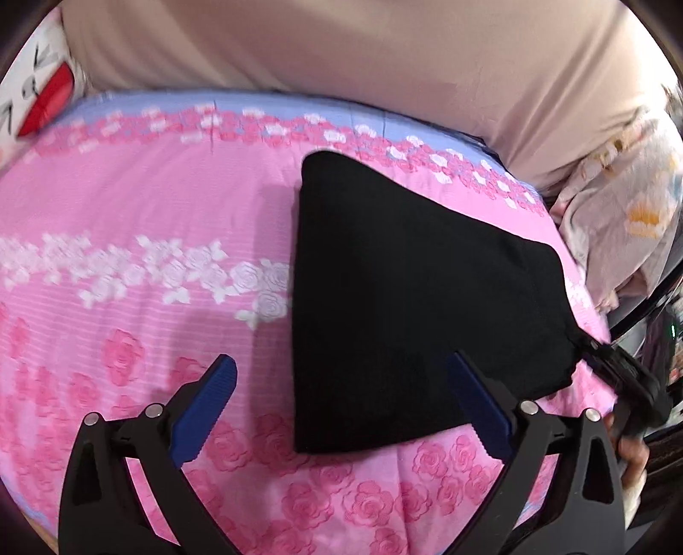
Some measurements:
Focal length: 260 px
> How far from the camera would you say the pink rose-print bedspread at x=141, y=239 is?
18.2 cm
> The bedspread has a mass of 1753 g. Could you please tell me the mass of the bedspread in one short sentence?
The bedspread has a mass of 1753 g.
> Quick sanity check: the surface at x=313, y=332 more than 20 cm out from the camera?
no
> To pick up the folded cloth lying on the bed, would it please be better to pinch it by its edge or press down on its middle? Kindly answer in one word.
Edge
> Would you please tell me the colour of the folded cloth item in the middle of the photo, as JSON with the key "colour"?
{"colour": "black"}
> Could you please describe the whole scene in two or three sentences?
A folded black cloth item lies on a pink bedspread printed with roses, with the two jaws of a gripper reaching in from the bottom. A large beige fabric-covered shape runs along the back, with a patterned white item at the left. At the right, a hand is near another dark gripper that reaches the edge of the black cloth.
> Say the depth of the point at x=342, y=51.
30.4 cm
